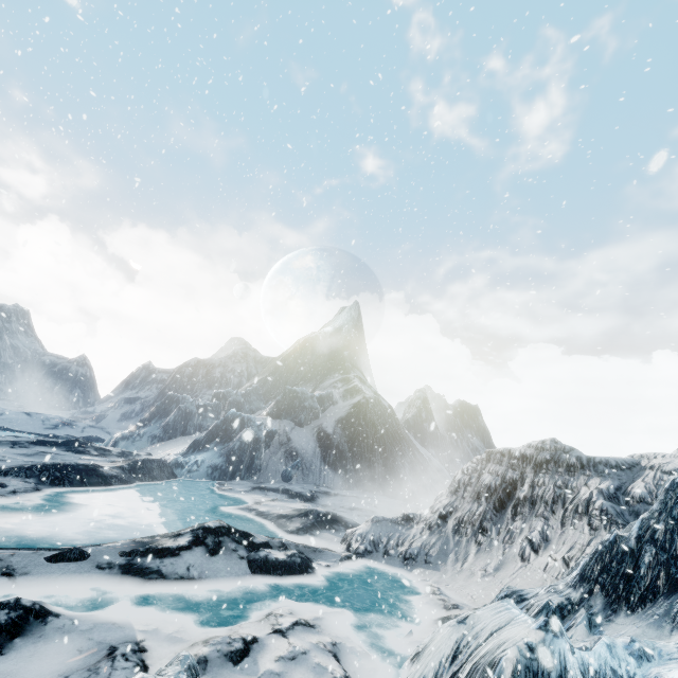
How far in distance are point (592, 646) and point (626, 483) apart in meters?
8.33

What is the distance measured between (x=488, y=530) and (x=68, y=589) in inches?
487

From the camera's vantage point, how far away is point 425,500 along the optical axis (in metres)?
32.4

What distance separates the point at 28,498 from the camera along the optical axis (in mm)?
13492

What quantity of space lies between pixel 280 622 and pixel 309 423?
32.3 metres

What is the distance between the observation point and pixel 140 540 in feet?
31.1

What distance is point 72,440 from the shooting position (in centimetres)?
2772

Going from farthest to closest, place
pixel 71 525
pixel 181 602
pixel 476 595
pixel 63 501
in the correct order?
1. pixel 63 501
2. pixel 71 525
3. pixel 476 595
4. pixel 181 602

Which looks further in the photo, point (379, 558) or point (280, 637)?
point (379, 558)

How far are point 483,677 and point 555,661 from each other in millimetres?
989

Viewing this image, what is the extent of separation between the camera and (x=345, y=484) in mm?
31391

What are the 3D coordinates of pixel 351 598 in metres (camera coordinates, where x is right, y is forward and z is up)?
(0.34, 9.43, -7.20)

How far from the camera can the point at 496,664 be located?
466cm

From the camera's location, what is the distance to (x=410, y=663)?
6.23 metres

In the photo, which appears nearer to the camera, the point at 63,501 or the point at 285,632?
the point at 285,632

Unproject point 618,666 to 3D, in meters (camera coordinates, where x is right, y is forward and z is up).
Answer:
(4.14, 5.02, -4.86)

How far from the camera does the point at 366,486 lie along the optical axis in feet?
105

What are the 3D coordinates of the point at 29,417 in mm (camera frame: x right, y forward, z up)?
(-46560, 50938, -11859)

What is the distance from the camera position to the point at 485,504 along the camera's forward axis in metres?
13.1

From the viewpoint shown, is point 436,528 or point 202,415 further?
point 202,415

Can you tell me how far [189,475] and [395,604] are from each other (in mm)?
21907

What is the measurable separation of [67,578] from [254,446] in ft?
80.6

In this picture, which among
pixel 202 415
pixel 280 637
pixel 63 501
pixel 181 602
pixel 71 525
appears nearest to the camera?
pixel 280 637
